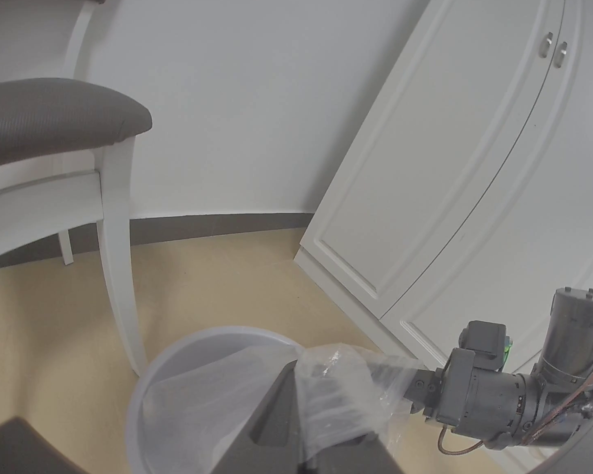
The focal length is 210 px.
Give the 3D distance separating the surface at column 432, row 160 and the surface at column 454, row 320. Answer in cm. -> 43.2
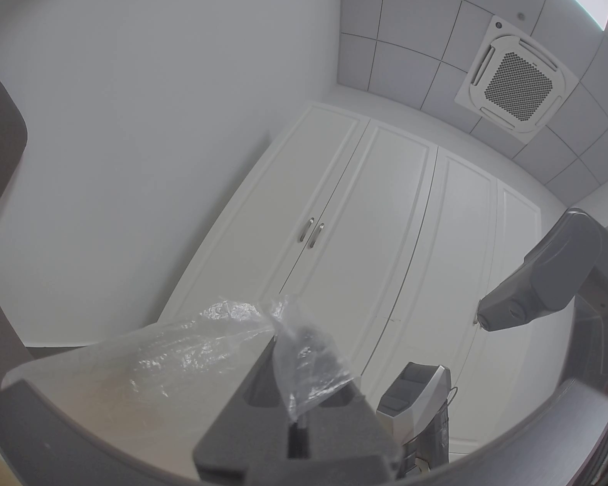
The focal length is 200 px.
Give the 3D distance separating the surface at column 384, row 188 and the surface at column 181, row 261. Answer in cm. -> 110.7
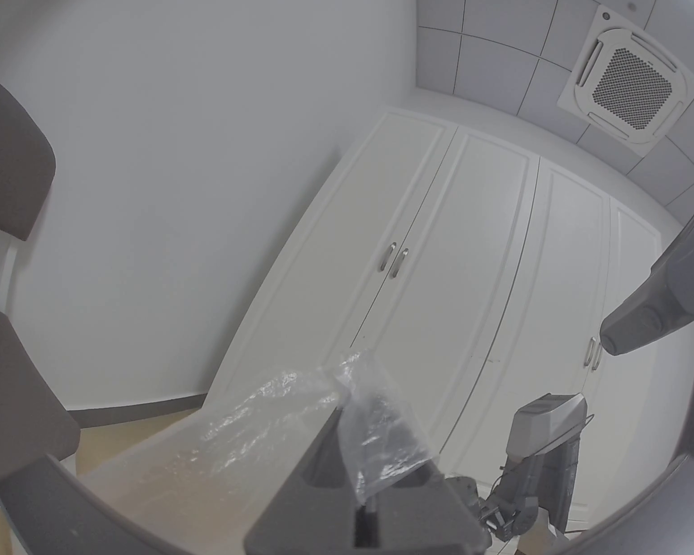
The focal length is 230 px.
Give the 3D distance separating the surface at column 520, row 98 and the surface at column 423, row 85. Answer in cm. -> 85.8
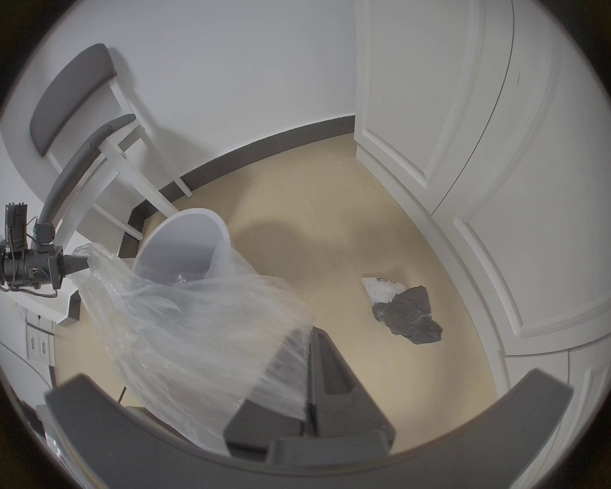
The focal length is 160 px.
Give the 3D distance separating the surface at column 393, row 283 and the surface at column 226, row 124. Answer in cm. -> 76.1
